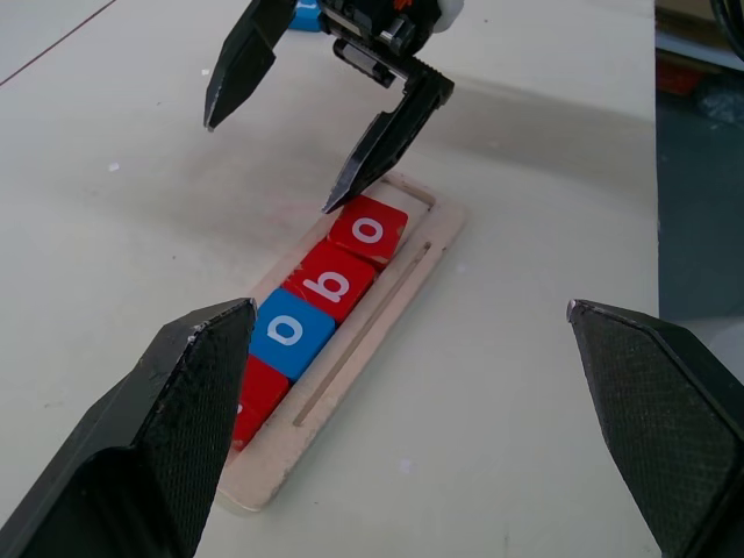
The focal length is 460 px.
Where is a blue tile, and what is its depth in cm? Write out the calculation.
Position in the image: (293, 330)
Endpoints: (268, 364), (307, 303)
Size in the image = √((307 - 268)² + (364 - 303)²) = 72 px
True size ≈ 3.0 cm
Depth = focal length × true size / size in the image = 460 × 3.0 / 72 = 19.2 cm
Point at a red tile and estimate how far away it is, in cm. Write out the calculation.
Position in the image: (331, 279)
Endpoints: (303, 261), (360, 298)
Size in the image = √((360 - 303)² + (298 - 261)²) = 68 px
True size ≈ 3.1 cm
Depth = focal length × true size / size in the image = 460 × 3.1 / 68 = 21.0 cm
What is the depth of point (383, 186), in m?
0.244
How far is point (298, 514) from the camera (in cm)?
15.8
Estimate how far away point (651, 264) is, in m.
0.232
